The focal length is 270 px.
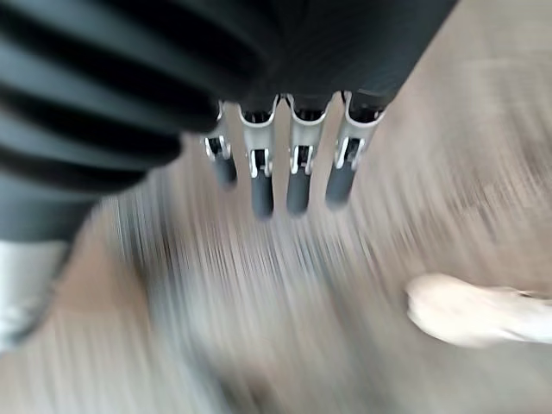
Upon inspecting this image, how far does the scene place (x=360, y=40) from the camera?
0.202 ft

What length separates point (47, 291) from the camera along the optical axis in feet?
0.496

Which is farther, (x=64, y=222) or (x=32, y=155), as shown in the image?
(x=64, y=222)

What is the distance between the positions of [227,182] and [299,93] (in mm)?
123

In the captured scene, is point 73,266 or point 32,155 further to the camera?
point 73,266

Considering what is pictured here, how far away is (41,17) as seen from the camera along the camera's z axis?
0.045 m

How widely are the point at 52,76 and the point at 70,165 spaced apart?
39 millimetres

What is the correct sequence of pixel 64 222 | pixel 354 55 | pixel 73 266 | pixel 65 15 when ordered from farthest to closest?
pixel 73 266 > pixel 64 222 > pixel 354 55 > pixel 65 15

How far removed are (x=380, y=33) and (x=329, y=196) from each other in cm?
12.0

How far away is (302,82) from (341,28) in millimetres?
15

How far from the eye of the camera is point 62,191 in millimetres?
87

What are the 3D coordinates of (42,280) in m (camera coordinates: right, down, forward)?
(-0.115, 0.032, 0.143)

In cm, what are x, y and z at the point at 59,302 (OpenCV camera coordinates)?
(-30.3, 12.2, 40.6)

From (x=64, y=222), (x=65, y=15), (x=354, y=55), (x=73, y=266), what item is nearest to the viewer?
(x=65, y=15)

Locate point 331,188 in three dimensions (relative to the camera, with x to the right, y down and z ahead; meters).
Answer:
(0.042, -0.019, 0.166)

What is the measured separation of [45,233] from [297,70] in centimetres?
12.1

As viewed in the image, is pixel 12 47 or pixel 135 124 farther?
pixel 135 124

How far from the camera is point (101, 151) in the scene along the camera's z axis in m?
0.075

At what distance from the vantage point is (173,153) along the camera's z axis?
0.296ft

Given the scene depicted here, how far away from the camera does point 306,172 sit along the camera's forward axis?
166 mm

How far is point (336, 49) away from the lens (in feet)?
0.206

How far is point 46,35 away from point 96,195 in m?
0.057

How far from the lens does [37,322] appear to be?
165mm
